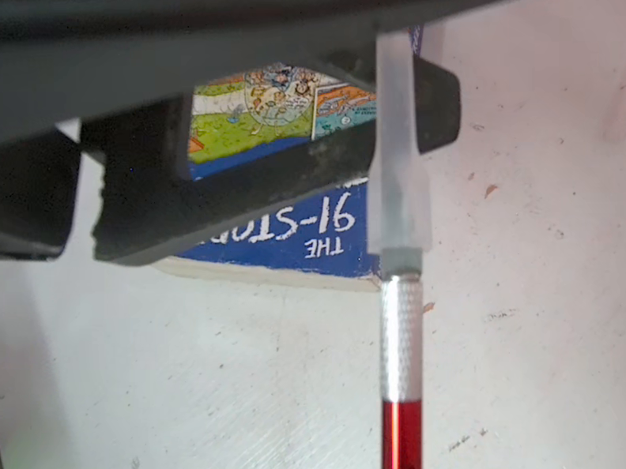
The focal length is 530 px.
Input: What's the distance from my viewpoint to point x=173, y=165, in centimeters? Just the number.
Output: 12
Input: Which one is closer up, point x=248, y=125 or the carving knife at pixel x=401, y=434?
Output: carving knife at pixel x=401, y=434
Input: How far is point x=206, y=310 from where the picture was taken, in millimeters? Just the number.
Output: 307
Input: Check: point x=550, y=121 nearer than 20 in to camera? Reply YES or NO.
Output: YES.
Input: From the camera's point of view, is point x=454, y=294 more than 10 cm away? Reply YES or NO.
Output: YES.
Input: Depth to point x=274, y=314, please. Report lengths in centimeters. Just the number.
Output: 29
